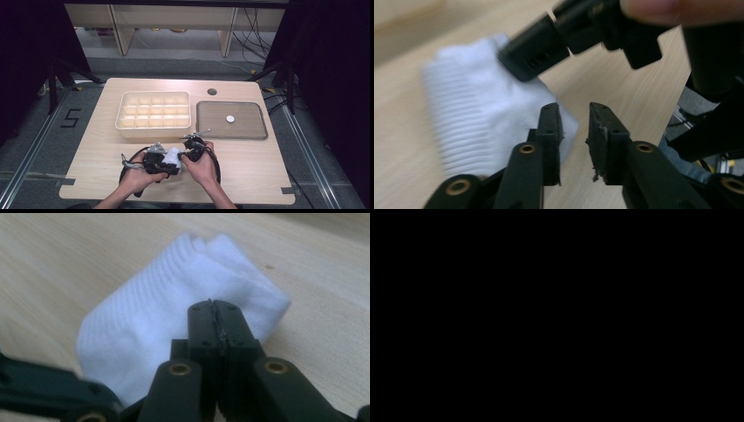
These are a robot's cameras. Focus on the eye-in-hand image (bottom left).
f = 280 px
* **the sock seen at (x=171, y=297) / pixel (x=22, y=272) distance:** 18 centimetres.
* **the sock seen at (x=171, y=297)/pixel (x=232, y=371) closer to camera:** Pixel (x=232, y=371).
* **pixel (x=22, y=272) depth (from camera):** 22 centimetres.
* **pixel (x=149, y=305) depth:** 10 centimetres.
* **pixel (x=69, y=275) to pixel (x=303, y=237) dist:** 16 centimetres.
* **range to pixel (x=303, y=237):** 15 centimetres.
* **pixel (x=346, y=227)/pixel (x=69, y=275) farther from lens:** Pixel (x=69, y=275).
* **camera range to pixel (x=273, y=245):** 15 centimetres.
